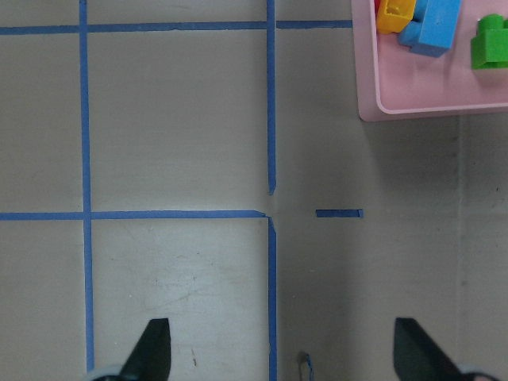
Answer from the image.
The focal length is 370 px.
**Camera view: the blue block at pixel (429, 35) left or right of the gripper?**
right

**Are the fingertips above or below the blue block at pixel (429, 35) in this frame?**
below

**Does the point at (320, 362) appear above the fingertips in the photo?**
no

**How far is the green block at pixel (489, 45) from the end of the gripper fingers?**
439 mm

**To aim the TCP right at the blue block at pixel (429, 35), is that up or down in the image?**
up

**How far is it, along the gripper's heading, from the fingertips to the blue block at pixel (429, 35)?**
290 mm

